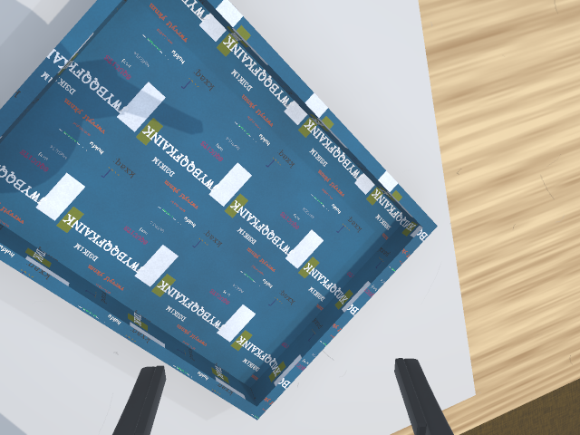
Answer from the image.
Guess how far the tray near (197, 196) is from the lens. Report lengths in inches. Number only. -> 10.7
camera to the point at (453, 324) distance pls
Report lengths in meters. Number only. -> 0.358
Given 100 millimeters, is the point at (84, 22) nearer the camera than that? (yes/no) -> No
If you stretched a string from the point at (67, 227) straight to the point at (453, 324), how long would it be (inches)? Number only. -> 10.6
